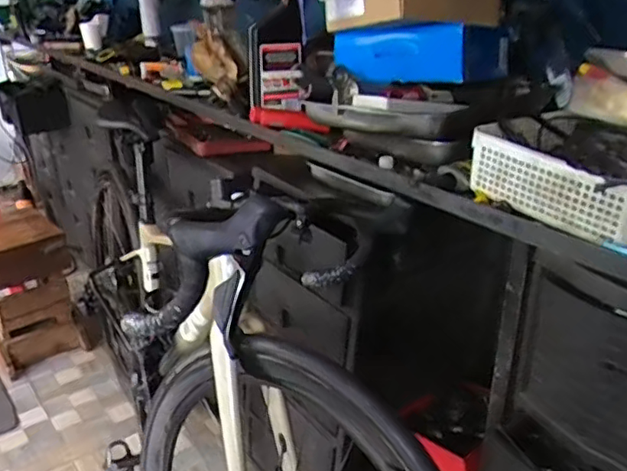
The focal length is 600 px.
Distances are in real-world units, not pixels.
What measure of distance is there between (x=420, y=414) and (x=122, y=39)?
165.4cm

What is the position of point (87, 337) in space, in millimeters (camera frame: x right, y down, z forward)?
(-684, 309, 1814)

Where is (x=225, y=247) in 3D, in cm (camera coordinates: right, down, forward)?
(-9.1, 1.2, 62.5)

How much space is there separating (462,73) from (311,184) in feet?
1.24

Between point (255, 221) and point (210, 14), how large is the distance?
1.06 meters

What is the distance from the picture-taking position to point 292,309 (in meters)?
1.18

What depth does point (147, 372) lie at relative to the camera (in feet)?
4.02

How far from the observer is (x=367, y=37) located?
0.87m

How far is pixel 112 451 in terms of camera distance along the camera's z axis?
116.6 cm

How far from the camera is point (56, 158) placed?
2255mm

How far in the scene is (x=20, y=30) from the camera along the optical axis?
2.19 meters

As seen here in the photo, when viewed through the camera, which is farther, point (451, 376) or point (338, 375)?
point (451, 376)

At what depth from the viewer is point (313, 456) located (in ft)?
3.85

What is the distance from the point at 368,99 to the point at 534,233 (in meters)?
0.27

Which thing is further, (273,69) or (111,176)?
(111,176)

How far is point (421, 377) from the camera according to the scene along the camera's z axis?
1182mm

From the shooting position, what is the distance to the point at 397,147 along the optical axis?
0.90m

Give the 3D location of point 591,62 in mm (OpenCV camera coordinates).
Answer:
(394, -245, 849)

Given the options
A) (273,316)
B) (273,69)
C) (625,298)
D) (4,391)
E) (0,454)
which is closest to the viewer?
(625,298)

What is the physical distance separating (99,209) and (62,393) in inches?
20.15

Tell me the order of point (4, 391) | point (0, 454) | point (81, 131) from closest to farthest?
point (0, 454) < point (4, 391) < point (81, 131)

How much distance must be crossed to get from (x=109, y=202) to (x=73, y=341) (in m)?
0.50

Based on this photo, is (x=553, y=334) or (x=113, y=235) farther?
(x=113, y=235)
